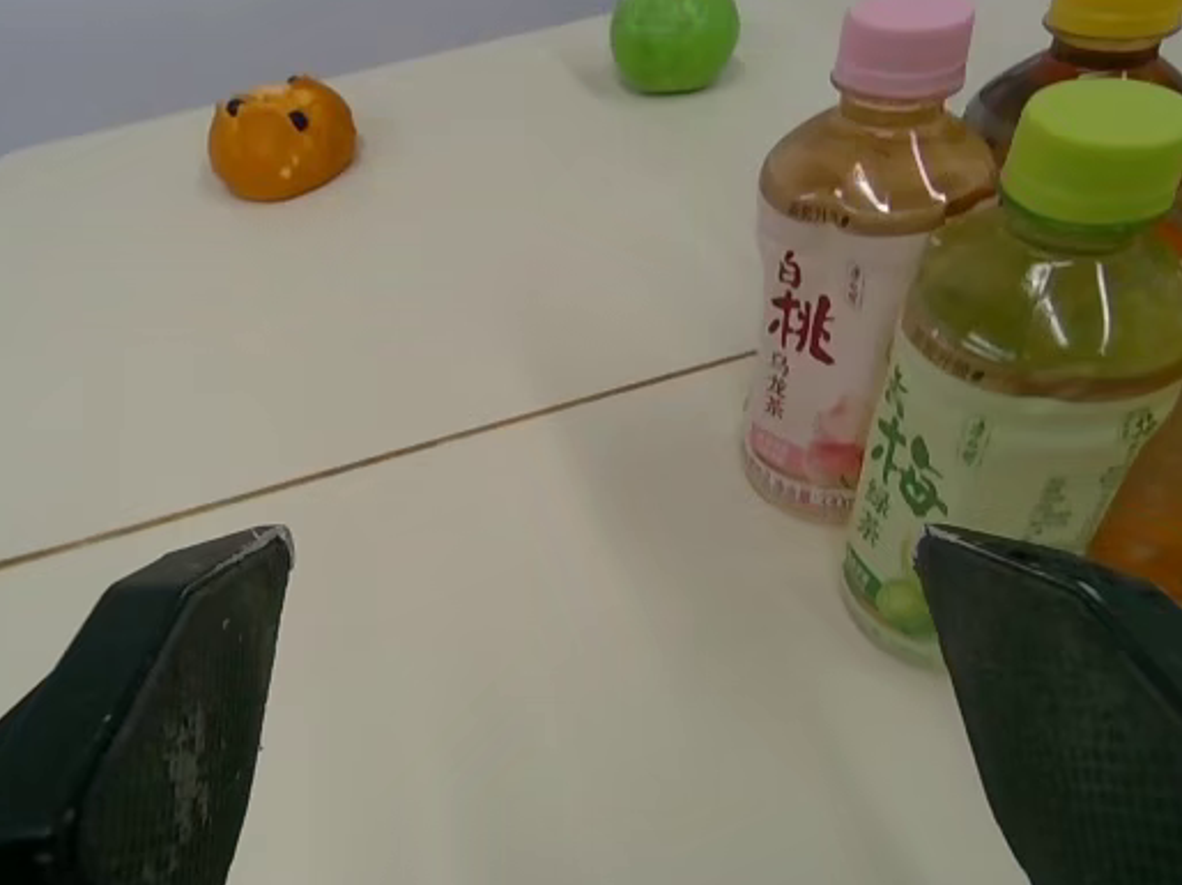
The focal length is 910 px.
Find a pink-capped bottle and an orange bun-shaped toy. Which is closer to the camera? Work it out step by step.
Pink-capped bottle: pixel (879, 168), depth ≈ 22.2 cm
Orange bun-shaped toy: pixel (281, 139), depth ≈ 48.6 cm
Comparison: 22.2 < 48.6
Answer: pink-capped bottle
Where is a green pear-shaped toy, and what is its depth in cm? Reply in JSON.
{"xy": [674, 24], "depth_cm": 50.9}
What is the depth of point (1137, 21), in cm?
21.7
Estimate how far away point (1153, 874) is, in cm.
6.5
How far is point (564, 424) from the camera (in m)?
0.348
